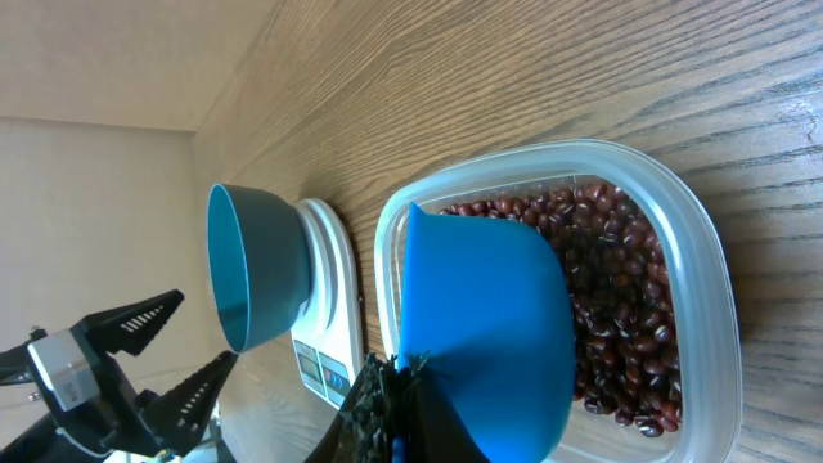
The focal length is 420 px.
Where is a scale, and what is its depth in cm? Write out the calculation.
Pixel: (327, 338)
Endpoints: (315, 200), (332, 405)
Apparent span = √((332 - 315)² + (405 - 200)²) = 206 px
True span ≈ 21.5 cm
Distance from the camera = focal length · true span / apparent span = 420 · 21.5 / 206 = 43.8 cm
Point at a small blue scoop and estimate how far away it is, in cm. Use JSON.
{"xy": [486, 310], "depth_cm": 11.3}
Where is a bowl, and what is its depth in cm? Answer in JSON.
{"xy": [518, 172], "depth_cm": 15.2}
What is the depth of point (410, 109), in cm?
31.5
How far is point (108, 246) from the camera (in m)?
1.012
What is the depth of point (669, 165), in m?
0.172
